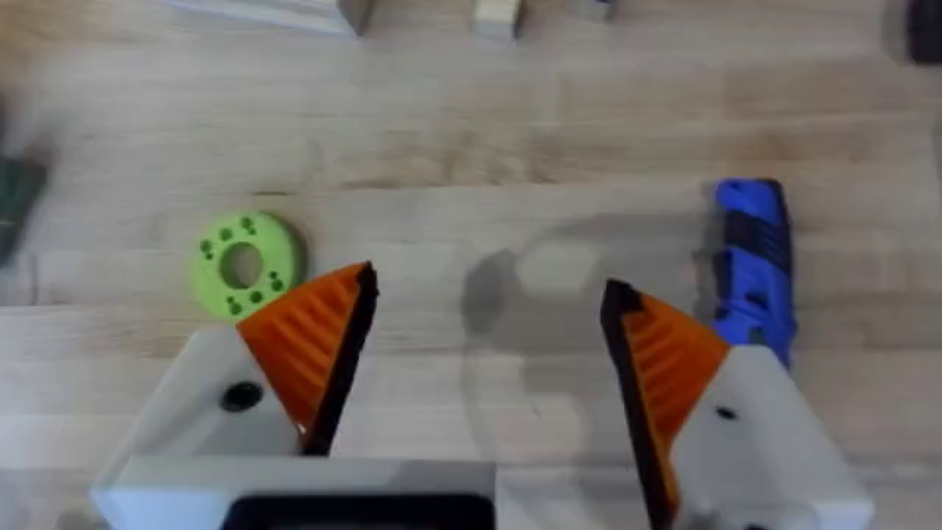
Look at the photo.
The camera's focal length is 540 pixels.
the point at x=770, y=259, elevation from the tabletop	38 mm
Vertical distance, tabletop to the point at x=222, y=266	17 mm
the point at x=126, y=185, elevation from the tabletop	0 mm
